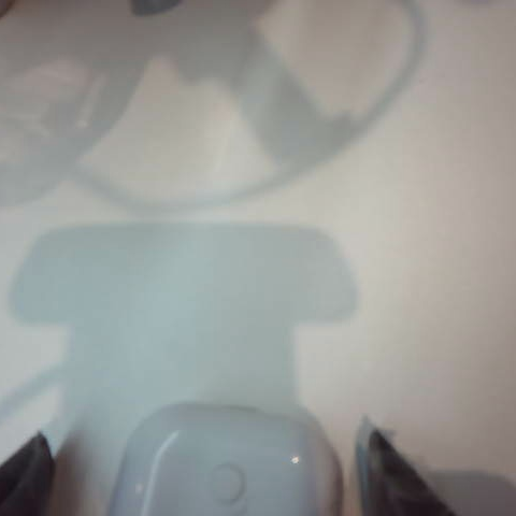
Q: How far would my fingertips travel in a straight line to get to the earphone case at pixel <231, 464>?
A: 1 centimeter
